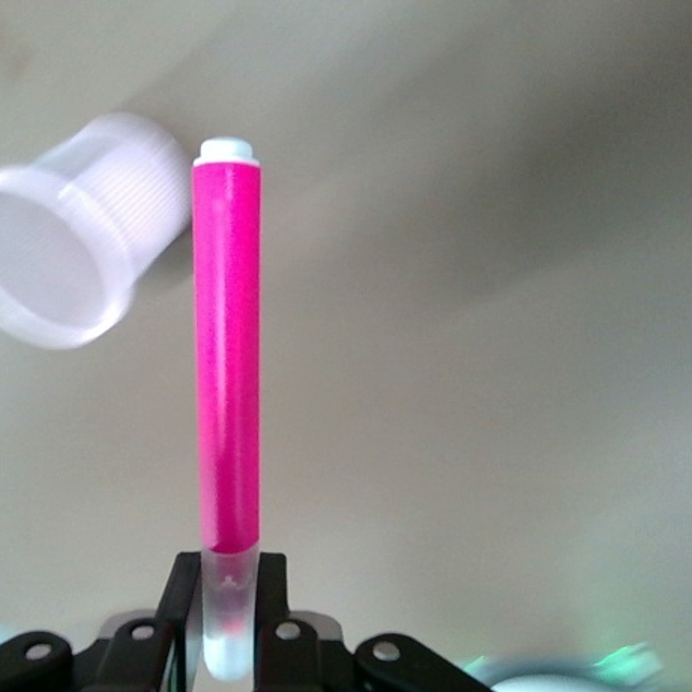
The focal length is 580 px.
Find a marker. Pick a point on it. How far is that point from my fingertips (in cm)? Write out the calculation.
Where the fingertips would meet: pixel (229, 586), depth: about 16.4 cm
Marker: pixel (225, 173), depth: about 12.3 cm
Ahead = object depth - fingertip depth = 12.3 - 16.4 = -4.1 cm
Right of the fingertips: about 0.2 cm
Down from the fingertips: about -10.3 cm
Total distance = sqrt(ahead^2 + right^2 + down^2) = sqrt((-4.1)^2 + 0.2^2 + (-10.3)^2) = 11.1 cm
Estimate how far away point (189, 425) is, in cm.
46.1
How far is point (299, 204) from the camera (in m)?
0.323
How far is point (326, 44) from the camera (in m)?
0.269
